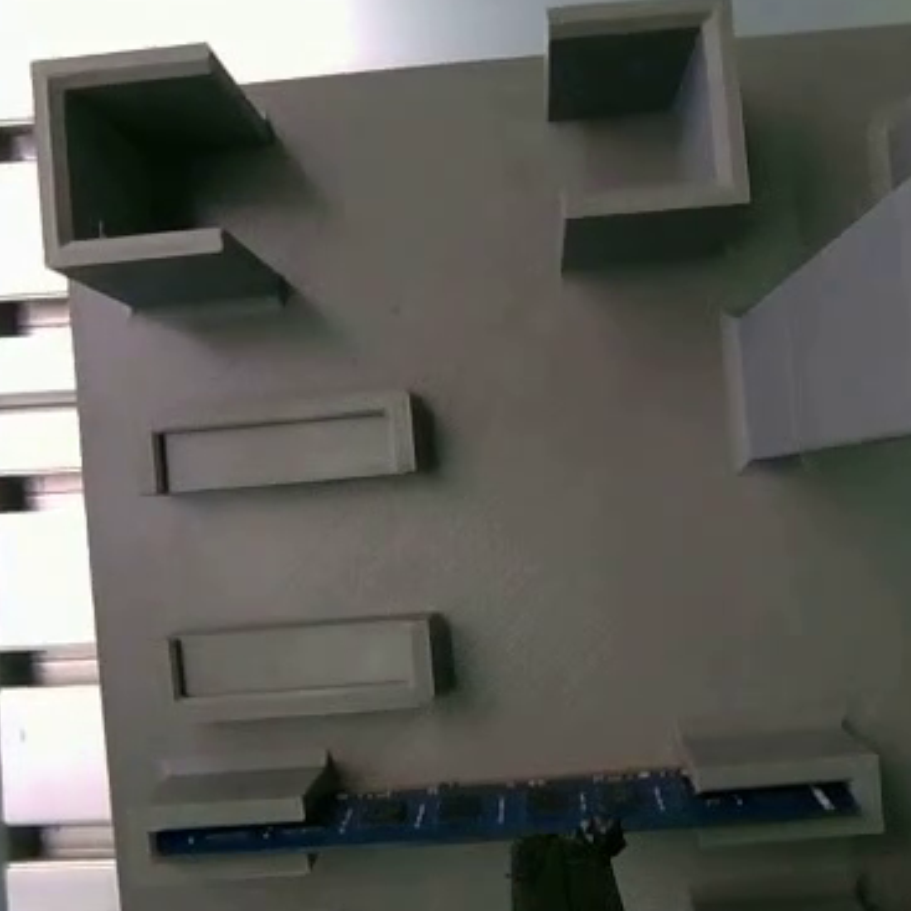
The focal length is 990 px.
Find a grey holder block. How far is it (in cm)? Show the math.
Position in the image: (132, 122)
Endpoints: (146, 51), (167, 306)
Span in the image = √((167 - 146)² + (306 - 51)²) = 256 px
True span ≈ 5.0 cm
Distance = focal length · true span / span in the image = 990 · 5.0 / 256 = 19.3 cm
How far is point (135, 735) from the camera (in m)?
0.21
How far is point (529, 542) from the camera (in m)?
0.21
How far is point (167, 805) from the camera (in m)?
0.19
